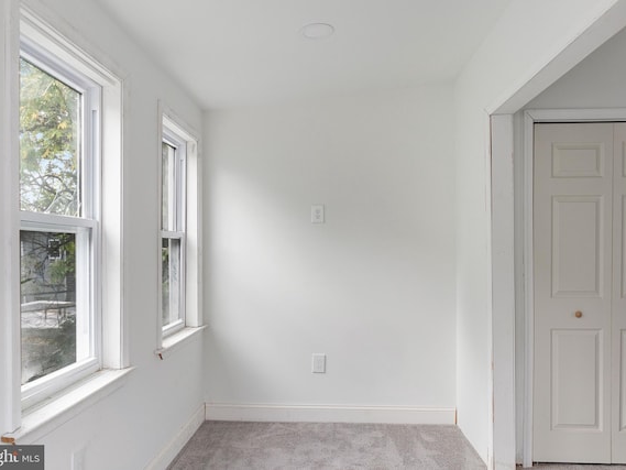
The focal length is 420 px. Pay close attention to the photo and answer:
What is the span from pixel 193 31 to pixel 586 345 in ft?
8.84

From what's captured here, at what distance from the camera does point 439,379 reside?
2946 millimetres

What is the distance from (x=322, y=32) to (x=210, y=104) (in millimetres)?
1180

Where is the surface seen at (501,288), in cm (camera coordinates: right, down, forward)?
(101, 29, 223)

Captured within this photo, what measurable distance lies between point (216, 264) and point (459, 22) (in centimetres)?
218

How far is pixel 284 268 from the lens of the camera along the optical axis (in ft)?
9.98

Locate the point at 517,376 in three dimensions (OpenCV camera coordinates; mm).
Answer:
(1183, 820, 2408)

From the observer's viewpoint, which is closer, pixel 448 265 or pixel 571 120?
pixel 571 120

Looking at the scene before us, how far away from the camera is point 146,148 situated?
7.27 feet

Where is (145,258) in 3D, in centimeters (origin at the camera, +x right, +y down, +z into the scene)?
(-86, 12, 219)

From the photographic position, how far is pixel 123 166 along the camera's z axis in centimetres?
194

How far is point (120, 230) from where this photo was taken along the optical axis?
1927 mm

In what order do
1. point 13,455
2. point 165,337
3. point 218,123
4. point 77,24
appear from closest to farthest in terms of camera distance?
point 13,455, point 77,24, point 165,337, point 218,123

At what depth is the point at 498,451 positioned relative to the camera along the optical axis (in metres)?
2.21

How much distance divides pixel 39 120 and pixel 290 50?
1277 mm

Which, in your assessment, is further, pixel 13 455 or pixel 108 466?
pixel 108 466

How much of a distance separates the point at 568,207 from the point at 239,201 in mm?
2124

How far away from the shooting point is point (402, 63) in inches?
101

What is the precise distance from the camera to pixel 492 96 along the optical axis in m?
2.20

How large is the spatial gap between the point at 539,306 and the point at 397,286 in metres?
0.91

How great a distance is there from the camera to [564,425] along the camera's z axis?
2378mm

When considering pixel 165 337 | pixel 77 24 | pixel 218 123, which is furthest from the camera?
pixel 218 123

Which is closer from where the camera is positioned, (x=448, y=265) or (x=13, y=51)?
(x=13, y=51)
